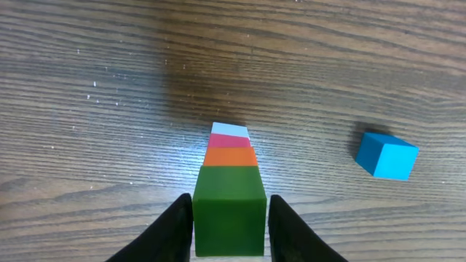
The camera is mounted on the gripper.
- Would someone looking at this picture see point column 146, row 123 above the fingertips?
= Yes
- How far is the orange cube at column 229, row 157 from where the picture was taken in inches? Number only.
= 4.5
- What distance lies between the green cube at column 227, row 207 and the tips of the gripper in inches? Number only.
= 0.5
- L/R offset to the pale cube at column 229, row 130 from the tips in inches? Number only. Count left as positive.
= 0.3
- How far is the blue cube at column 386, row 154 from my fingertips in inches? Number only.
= 4.9
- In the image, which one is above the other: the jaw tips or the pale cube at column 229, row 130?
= The pale cube at column 229, row 130
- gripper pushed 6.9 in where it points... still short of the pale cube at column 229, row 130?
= No
